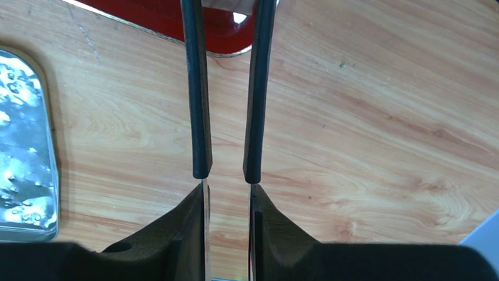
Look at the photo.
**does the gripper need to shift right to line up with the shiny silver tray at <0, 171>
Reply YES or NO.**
NO.

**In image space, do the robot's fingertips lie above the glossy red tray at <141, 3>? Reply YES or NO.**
NO.

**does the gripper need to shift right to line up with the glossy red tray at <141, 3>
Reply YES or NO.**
NO.

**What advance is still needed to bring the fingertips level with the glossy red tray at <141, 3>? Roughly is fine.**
11 centimeters.

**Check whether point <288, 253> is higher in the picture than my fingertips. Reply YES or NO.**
NO.

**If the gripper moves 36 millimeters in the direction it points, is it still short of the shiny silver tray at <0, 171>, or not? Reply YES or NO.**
YES.

